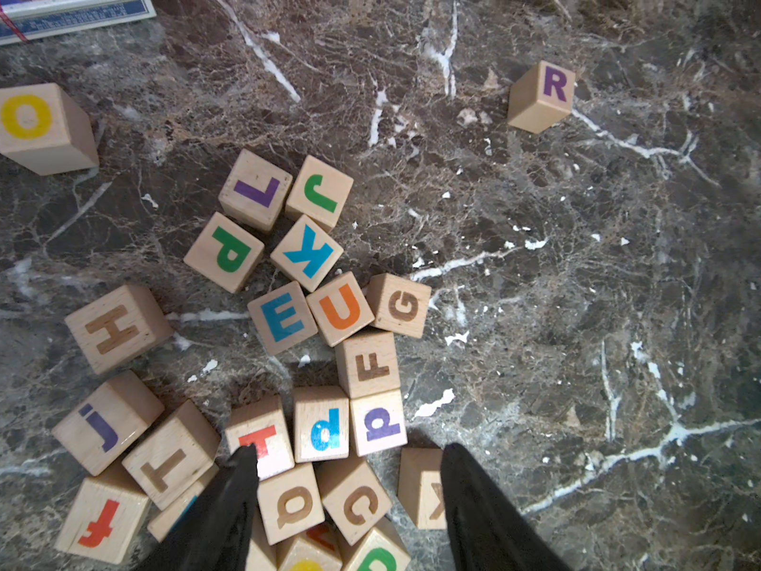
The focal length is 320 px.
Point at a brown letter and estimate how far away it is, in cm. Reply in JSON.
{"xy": [119, 338], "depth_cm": 15.2}
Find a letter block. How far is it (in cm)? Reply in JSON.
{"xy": [43, 129], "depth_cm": 15.2}
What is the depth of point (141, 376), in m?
0.179
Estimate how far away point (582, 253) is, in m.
0.250
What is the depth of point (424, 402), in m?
0.214
